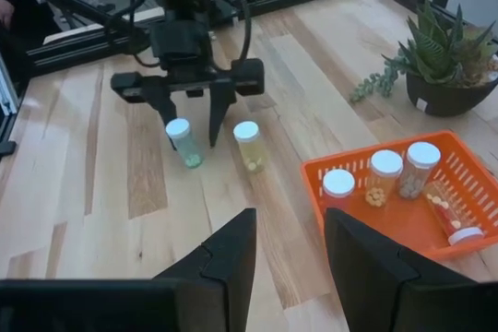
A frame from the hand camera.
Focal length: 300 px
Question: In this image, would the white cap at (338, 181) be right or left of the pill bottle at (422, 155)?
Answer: Left.

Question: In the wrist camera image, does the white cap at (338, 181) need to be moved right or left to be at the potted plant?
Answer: Right.

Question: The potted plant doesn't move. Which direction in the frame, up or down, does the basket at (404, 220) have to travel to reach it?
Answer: Up.

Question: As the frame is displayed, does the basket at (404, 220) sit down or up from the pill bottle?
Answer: Down.

